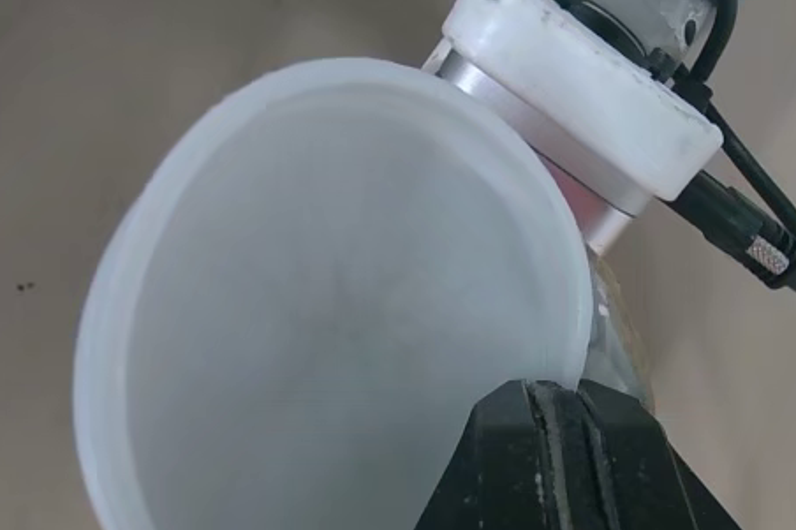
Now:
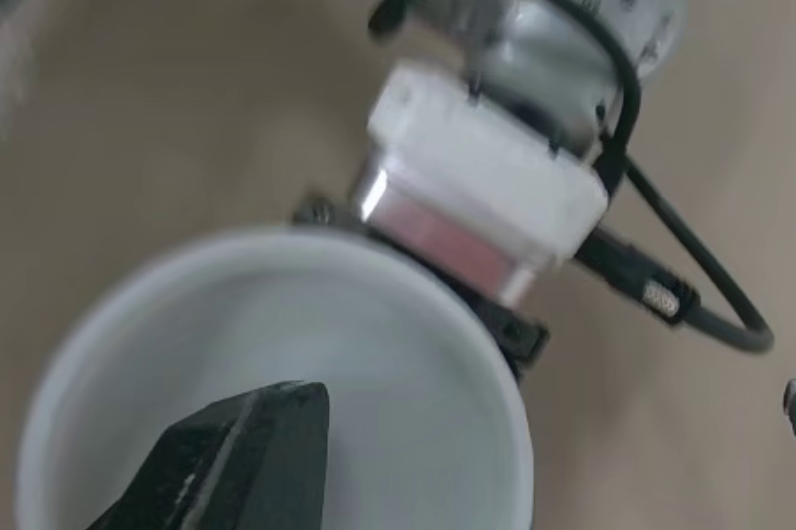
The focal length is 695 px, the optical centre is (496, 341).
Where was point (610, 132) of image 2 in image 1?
[691, 60]
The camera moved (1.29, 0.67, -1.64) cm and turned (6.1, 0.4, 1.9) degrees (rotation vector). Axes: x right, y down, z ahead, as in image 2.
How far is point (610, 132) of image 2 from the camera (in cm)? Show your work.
In image 1: (691, 60)
Lens distortion: small
With the camera's turn undone = (691, 60) rotated by (-6.1, -0.4, -1.9) degrees = (671, 137)
Parallax in x = 671 − 610 = 61 px
Pixels from centre = 671 − 496 = 175 px
Depth = (focal length × move right − pixels from centre × move ahead) ÷ parallax = (695 × 1.29 − 175 × (-1.64)) ÷ 61 = (896.55 − (-287)) ÷ 61 = 1183.55 ÷ 61 = 19.4 cm
